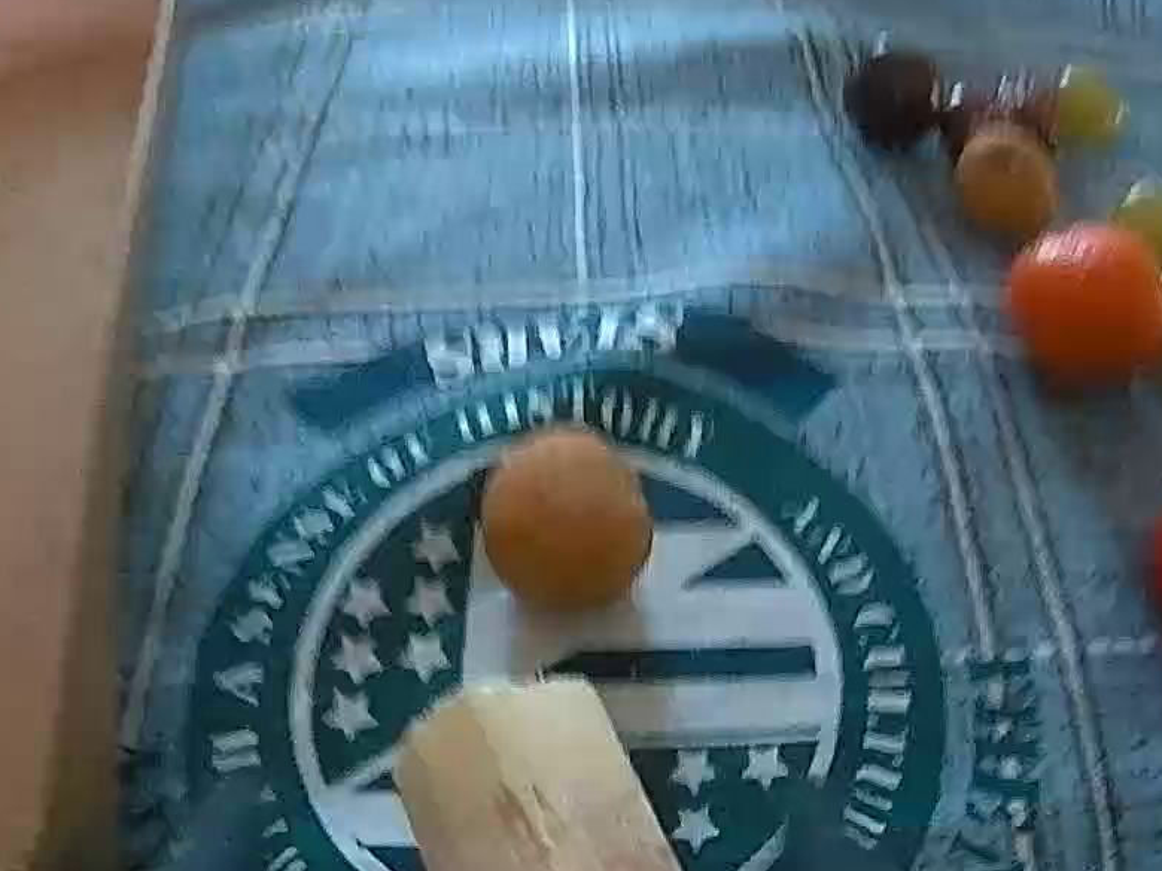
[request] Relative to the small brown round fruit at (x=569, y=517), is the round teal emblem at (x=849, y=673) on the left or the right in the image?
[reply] right
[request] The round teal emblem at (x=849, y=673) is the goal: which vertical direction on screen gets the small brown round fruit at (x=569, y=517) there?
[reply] down
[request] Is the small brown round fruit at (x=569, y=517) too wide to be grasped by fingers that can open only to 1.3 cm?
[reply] yep
